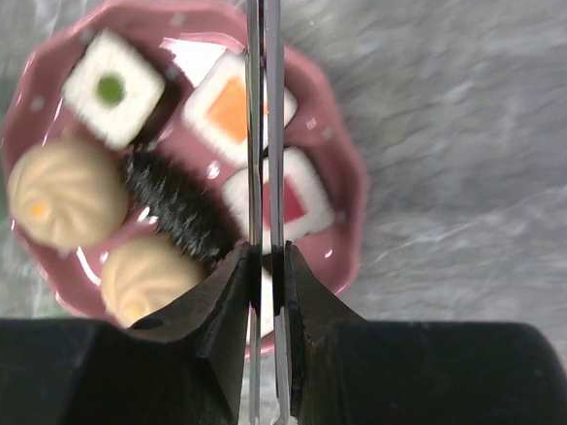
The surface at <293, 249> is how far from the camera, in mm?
137 millimetres

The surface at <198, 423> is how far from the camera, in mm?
68 millimetres

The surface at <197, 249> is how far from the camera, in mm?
190 millimetres

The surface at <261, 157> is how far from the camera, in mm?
139 millimetres

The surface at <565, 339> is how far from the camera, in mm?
210 millimetres

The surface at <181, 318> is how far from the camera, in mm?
77 millimetres

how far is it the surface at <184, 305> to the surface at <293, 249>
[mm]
57 millimetres

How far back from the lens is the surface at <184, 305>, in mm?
87 millimetres

